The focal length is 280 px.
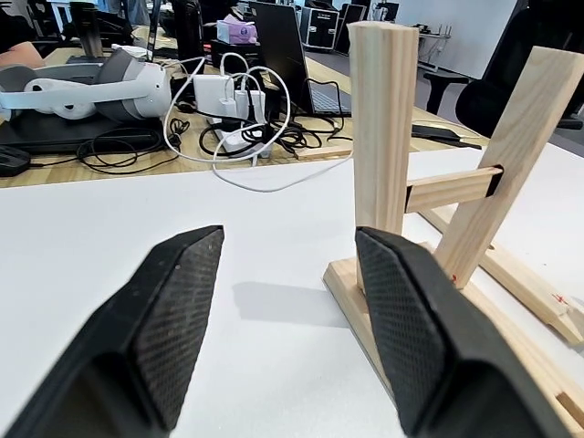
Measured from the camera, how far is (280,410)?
0.20 metres

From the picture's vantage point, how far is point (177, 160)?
1.599 feet

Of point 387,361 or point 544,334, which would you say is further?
point 544,334

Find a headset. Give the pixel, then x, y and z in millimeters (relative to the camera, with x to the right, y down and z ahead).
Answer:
(83, 87), at (-337, -228, 449)

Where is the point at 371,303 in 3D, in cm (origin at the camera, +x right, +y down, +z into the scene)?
(2.5, 2.3, 8.5)

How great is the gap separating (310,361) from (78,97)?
53.3 cm

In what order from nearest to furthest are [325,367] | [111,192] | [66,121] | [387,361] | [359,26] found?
[387,361] < [359,26] < [325,367] < [111,192] < [66,121]

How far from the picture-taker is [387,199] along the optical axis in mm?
175

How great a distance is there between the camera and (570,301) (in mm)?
302

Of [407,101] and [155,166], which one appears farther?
[155,166]

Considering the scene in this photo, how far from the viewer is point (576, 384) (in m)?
0.22

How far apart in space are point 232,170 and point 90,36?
0.94 metres

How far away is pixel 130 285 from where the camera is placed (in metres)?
0.06

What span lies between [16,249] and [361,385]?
1.227 feet

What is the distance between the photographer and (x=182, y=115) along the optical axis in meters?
0.64

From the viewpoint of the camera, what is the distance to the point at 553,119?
19.2 cm

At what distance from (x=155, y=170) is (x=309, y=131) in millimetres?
368

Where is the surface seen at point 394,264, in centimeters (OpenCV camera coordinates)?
(2.6, 0.9, 6.9)
